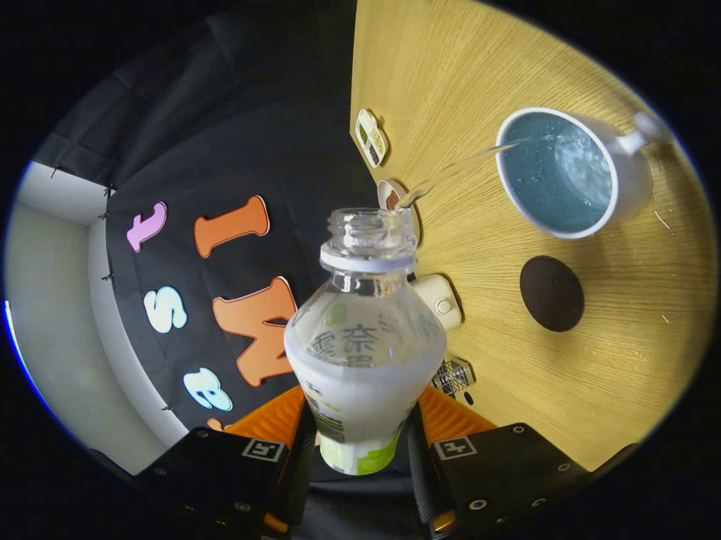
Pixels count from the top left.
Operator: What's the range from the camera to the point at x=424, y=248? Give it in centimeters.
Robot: 59.6
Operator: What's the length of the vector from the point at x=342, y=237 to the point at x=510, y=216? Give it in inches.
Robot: 12.0
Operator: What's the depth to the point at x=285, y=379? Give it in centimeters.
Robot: 72.8
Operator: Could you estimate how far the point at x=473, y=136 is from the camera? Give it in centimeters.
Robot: 26.9
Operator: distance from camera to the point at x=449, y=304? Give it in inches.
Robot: 18.0
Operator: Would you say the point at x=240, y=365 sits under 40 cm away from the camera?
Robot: No.
